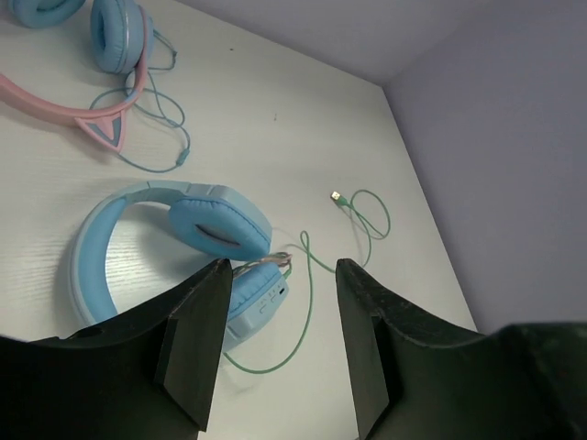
Query: Which way to the large light-blue headphones at (213, 219) from the tool tip, left or right?
Result: Left.
Query: How far forward is the large light-blue headphones at (213, 219), measured from the fingertips along where the gripper points in m?
Result: 0.152 m.
